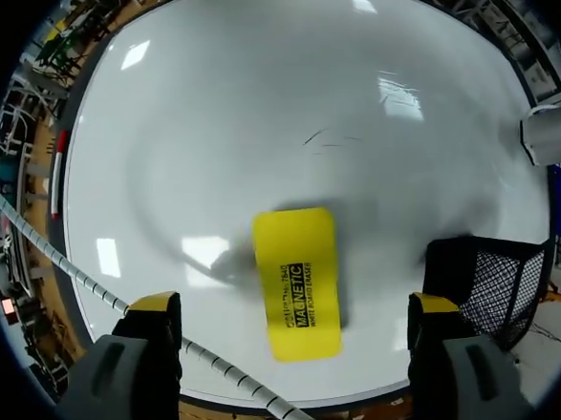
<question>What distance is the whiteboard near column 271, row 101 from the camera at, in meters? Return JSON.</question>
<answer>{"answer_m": 0.15}</answer>
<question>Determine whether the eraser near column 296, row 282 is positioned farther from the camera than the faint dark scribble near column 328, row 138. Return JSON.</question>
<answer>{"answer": false}</answer>
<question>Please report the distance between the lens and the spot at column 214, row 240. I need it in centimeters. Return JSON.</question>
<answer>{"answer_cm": 15}</answer>
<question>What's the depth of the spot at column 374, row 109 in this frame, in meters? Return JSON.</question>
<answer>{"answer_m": 0.14}</answer>
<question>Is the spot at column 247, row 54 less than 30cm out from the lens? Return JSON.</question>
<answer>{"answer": true}</answer>
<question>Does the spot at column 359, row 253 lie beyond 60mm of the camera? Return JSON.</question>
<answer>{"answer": true}</answer>
